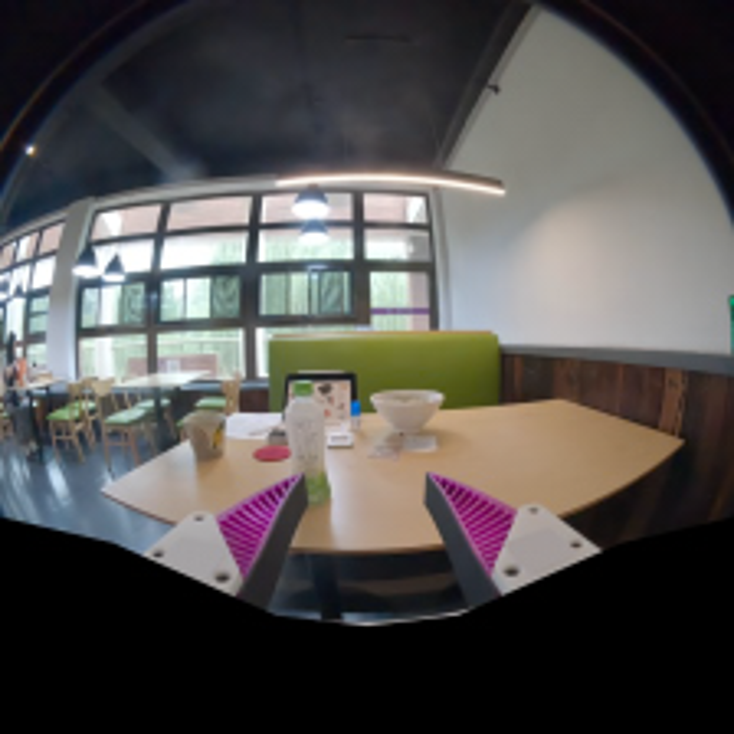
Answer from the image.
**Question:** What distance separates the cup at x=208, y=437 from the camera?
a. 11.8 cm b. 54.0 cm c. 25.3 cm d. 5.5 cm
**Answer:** b.

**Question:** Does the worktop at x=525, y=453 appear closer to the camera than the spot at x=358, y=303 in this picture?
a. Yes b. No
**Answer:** a.

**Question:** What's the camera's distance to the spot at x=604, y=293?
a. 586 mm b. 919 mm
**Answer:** b.

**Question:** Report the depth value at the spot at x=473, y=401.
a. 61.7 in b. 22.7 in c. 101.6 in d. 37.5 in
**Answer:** a.

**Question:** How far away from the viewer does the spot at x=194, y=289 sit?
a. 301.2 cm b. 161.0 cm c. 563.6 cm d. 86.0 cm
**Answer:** a.

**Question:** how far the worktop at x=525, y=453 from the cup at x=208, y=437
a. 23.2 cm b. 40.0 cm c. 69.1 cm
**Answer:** c.

